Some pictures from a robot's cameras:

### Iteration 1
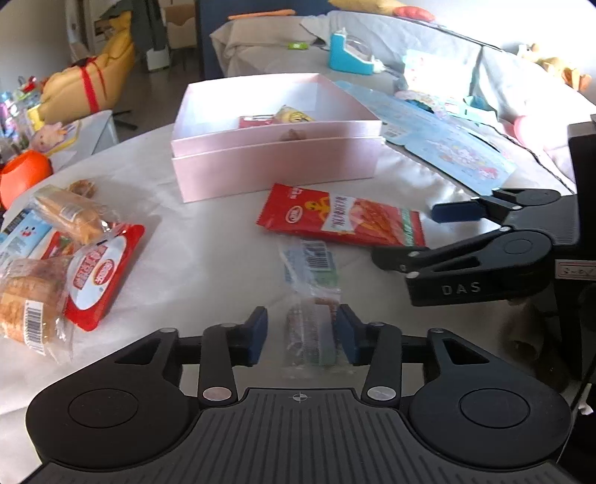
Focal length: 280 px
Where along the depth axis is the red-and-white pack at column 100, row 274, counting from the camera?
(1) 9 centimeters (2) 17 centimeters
2

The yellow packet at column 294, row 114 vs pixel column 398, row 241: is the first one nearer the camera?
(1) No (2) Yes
1

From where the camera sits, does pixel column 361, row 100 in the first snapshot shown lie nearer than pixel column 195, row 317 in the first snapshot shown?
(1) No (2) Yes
1

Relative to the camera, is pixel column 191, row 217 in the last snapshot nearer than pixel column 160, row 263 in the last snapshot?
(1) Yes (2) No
2


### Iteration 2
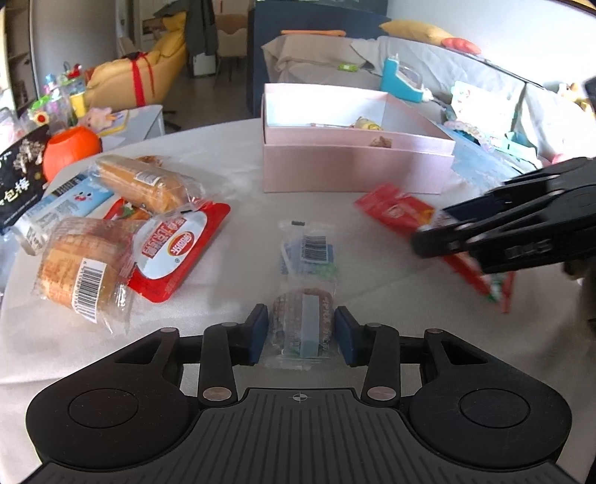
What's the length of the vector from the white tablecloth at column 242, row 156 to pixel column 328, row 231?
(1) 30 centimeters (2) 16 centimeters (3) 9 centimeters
2

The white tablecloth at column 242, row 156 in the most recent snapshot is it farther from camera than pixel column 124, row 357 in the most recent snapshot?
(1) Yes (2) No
1

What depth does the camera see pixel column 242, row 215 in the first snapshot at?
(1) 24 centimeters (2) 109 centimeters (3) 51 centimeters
1


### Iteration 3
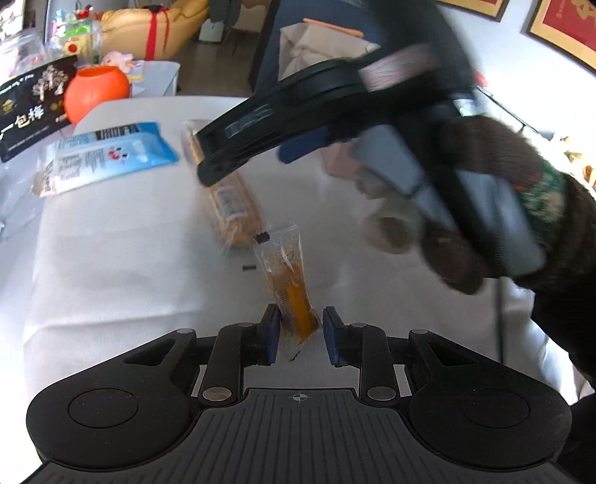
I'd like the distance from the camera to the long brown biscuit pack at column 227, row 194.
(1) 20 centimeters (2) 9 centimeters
1

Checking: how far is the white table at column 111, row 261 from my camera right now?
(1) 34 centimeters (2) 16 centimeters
2

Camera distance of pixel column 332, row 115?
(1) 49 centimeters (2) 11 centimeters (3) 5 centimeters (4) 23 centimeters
2

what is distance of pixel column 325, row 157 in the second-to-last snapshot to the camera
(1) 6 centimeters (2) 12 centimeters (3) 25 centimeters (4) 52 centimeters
3

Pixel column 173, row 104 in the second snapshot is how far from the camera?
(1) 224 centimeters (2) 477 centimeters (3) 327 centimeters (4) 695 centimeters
1

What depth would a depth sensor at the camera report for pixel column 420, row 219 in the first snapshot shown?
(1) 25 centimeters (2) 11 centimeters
1

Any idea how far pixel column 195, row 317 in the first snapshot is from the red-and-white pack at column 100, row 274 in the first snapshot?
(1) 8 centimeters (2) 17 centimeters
1

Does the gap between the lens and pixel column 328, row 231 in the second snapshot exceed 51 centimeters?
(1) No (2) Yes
1

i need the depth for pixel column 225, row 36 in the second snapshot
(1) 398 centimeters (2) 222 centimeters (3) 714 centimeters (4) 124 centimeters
2

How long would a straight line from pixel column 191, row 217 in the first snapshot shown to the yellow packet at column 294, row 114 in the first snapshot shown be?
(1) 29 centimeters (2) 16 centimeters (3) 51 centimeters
2

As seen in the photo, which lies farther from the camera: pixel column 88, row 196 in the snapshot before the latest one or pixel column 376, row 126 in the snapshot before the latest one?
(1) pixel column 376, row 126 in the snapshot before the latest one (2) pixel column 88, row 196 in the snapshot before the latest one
1

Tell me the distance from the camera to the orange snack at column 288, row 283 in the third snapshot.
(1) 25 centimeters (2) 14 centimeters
2

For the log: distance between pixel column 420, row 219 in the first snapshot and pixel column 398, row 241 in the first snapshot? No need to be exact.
5 centimeters.

